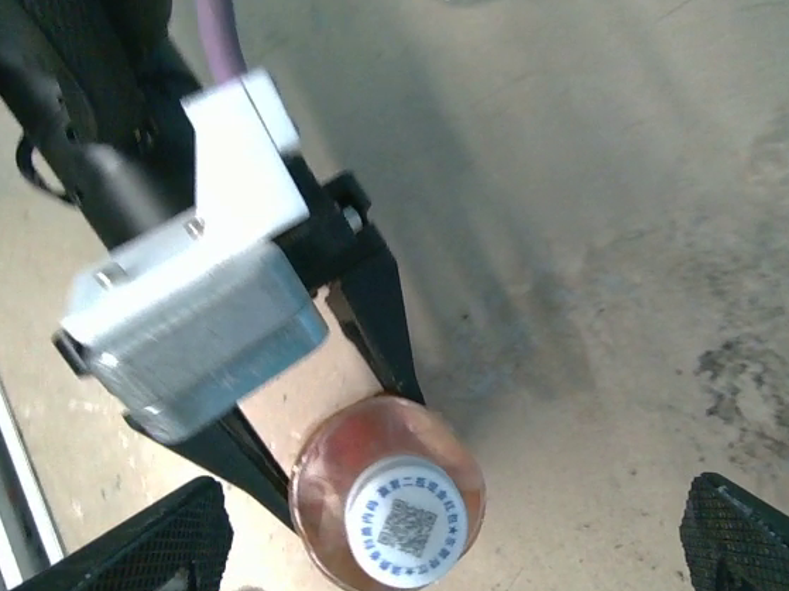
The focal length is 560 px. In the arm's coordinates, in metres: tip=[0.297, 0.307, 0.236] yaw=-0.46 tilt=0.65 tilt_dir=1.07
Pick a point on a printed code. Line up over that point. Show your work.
Printed code: pixel (410, 524)
Spot straight below the gripper: (451, 473)
Offset right in the picture ≈ -0.010 m
Offset up in the picture ≈ -0.012 m
Picture right, in the arm's axes = (cos(yaw), sin(yaw)) = (cos(-0.46), sin(-0.46)) = (0.896, -0.444)
Picture up, in the arm's axes = (-sin(yaw), cos(yaw)) = (0.444, 0.896)
Move = offset right · picture right + offset up · picture up = -0.010 · (0.896, -0.444) + (-0.012) · (0.444, 0.896) = (-0.014, -0.006) m
Goal = tip + move = (0.297, 0.307) + (-0.014, -0.006) = (0.283, 0.301) m
Length of the move = √((-0.014)² + (-0.006)²) = 0.015 m
Lined up before moving (within 0.02 m)? 0.015 < 0.02, so yes
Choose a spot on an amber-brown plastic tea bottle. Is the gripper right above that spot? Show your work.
Amber-brown plastic tea bottle: pixel (387, 495)
Spot straight below the gripper: (451, 473)
Offset right in the picture ≈ -0.015 m
Offset up in the picture ≈ -0.005 m
Picture right, in the arm's axes = (cos(yaw), sin(yaw)) = (cos(-0.46), sin(-0.46)) = (0.896, -0.444)
Picture up, in the arm's axes = (-sin(yaw), cos(yaw)) = (0.444, 0.896)
Move = offset right · picture right + offset up · picture up = -0.015 · (0.896, -0.444) + (-0.005) · (0.444, 0.896) = (-0.016, 0.002) m
Goal = tip + move = (0.297, 0.307) + (-0.016, 0.002) = (0.281, 0.309) m
Length of the move = √((-0.016)² + 0.002²) = 0.016 m
Lined up (within 0.02 m)? 0.016 < 0.02, so yes
